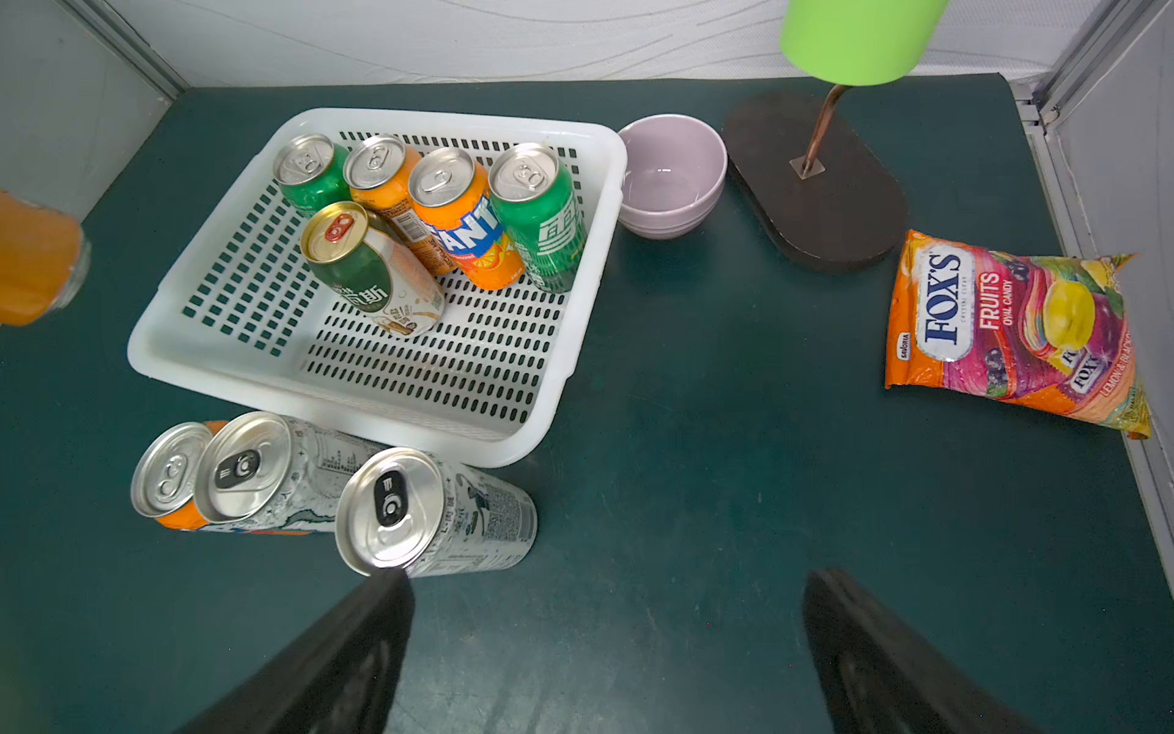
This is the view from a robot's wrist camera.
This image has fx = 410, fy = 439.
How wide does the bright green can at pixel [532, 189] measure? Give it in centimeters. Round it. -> 6 cm
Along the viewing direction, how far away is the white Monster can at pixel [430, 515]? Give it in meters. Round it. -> 0.19 m
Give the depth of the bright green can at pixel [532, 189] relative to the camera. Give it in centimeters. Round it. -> 31 cm
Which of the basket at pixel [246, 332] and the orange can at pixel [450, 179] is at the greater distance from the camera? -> the basket
